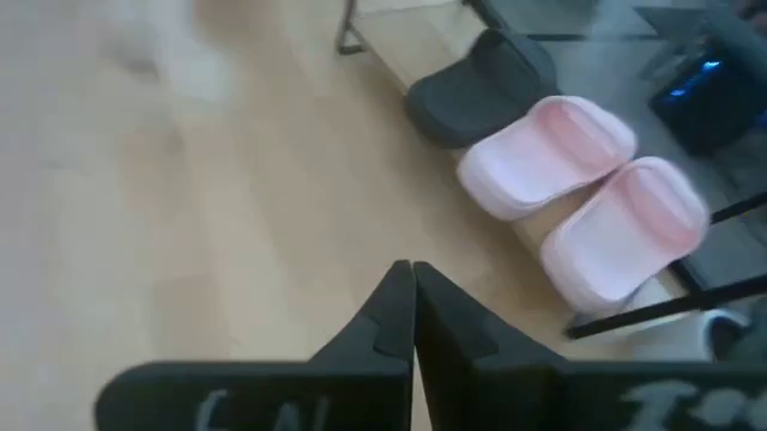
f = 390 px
the light pink slide near x=568, y=143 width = 86 millimetres.
the black slide near x=470, y=99 distance from lens = 382 millimetres.
depth at the light pink slide near x=568, y=143 = 392 millimetres.
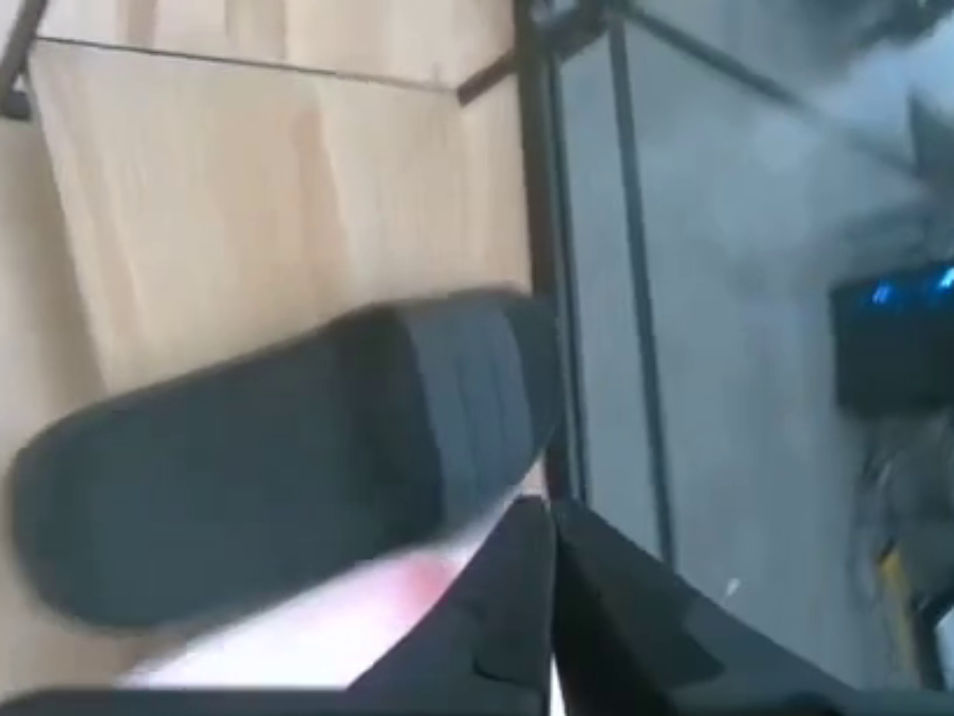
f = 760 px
the black slide near x=264, y=469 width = 84 millimetres.
the black slide near x=264, y=469 distance from lens = 264 millimetres.
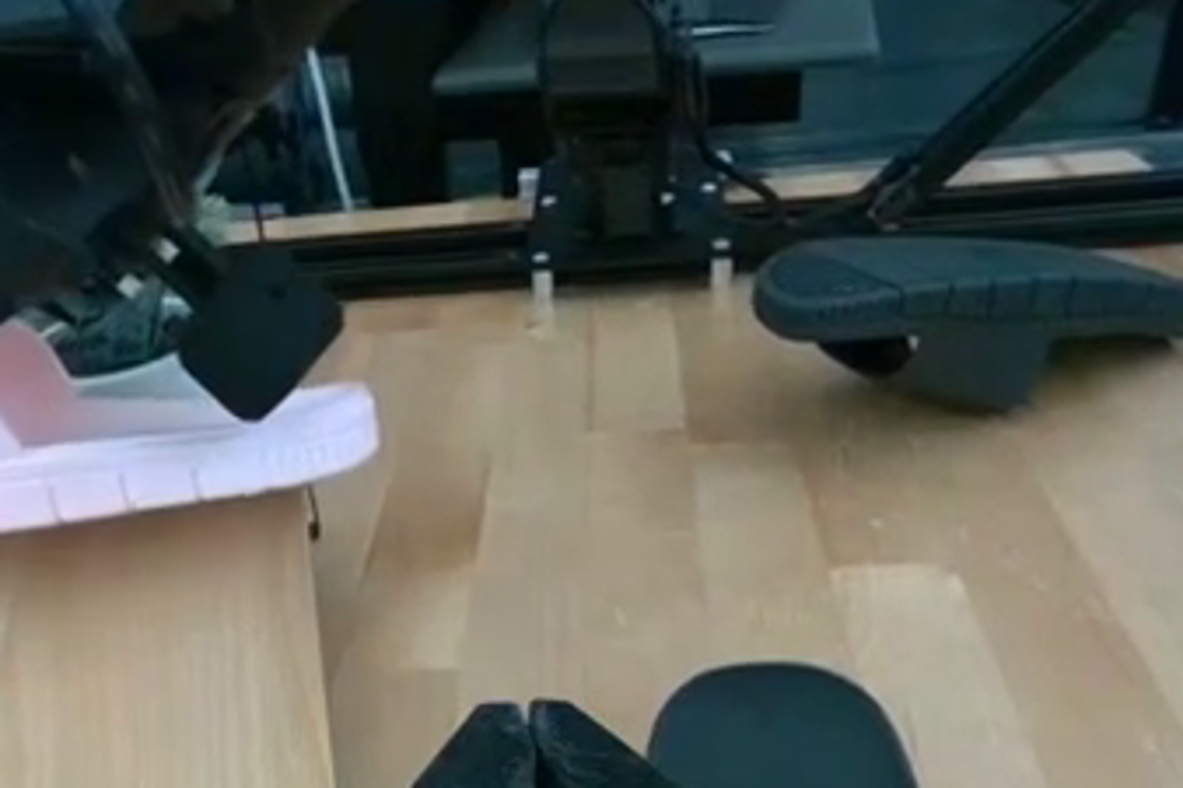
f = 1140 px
the black slide near x=946, y=313 distance from lens = 481 millimetres.
